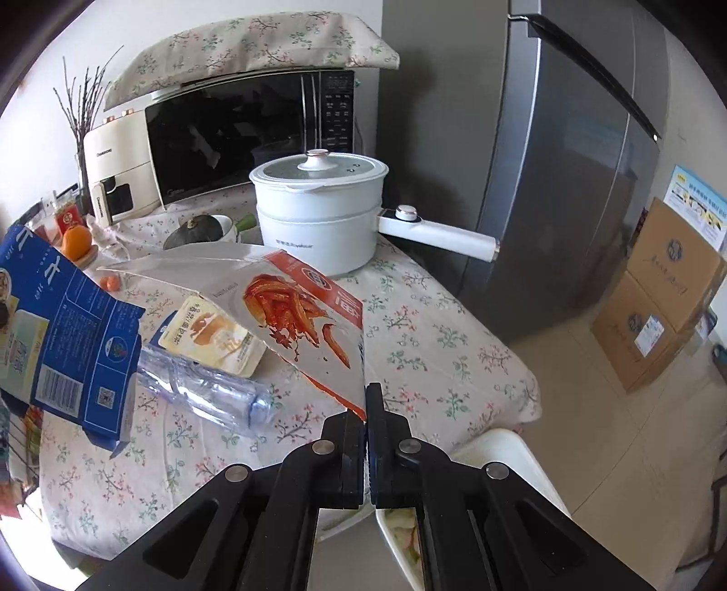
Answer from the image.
distance camera the cream drink pouch at (213, 336)
A: 64.0 cm
B: 23.1 cm
C: 45.6 cm
D: 32.4 cm
D
How far is the floral tablecloth at (432, 328) from where the picture was taken?
A: 40.8 cm
B: 21.6 cm
A
Say which is more distant from the camera: the surface at (538, 308) or the grey fridge at (567, 181).
A: the surface at (538, 308)
B: the grey fridge at (567, 181)
A
